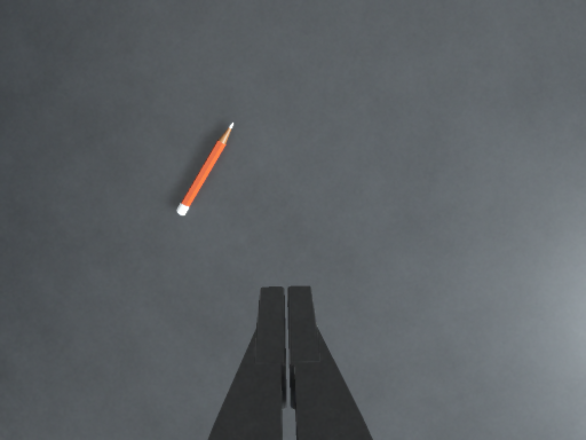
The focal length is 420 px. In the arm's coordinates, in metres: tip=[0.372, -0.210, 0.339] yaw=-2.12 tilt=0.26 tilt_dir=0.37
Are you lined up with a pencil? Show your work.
Pencil: pixel (204, 172)
Spot straight below the gripper: (338, 211)
Gap right in the picture ~ -0.129 m
Gap up in the picture ~ 0.039 m
Picture right, in the arm's axes = (cos(yaw), sin(yaw)) = (cos(-2.12), sin(-2.12)) = (-0.522, -0.853)
Picture up, in the arm's axes = (-sin(yaw), cos(yaw)) = (0.853, -0.522)
Move = gap right * picture right + gap up * picture up = -0.129 * (-0.522, -0.853) + 0.039 * (0.853, -0.522) = (0.101, 0.090) m
New position = tip + move = (0.372, -0.210) + (0.101, 0.090) = (0.473, -0.120) m
Length of the move = sqrt(0.101**2 + 0.090**2) = 0.135 m
Lined up (within 0.02 m)? 0.135 >= 0.02, so no
